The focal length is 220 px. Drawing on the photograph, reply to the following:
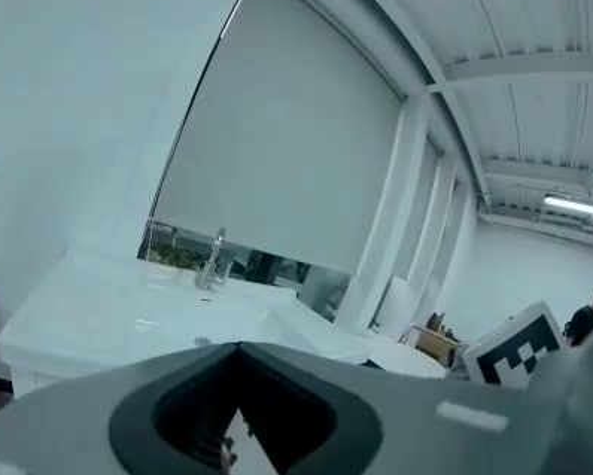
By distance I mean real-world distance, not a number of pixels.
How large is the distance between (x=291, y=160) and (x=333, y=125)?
41.8 cm

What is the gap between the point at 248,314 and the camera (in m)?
0.838

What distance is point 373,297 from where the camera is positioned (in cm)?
183.3

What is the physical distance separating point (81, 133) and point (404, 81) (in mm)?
2284

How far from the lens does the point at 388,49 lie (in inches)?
55.90

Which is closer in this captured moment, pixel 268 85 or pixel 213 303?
pixel 213 303

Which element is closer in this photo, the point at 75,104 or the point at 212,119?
the point at 75,104

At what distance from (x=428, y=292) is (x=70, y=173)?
148.85 inches

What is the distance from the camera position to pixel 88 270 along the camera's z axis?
48.9cm

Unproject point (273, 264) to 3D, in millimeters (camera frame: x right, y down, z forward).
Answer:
(-134, 161, 1337)

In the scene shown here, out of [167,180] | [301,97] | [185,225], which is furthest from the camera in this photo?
[301,97]

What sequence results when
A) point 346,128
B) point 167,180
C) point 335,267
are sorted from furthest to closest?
point 335,267 > point 346,128 > point 167,180

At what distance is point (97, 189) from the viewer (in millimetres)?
529

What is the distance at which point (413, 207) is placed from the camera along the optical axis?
238.6cm

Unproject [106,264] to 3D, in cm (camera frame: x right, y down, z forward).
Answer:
(-62.6, 9.6, 57.7)

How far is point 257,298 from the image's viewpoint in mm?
953

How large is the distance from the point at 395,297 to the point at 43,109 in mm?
3219

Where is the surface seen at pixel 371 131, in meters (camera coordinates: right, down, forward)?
(0.593, -0.785, 1.636)

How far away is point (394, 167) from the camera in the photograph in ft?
6.140

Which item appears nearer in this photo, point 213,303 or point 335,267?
point 213,303

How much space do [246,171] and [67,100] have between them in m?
0.793

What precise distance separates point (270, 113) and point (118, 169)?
78.6cm

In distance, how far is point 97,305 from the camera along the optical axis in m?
0.386
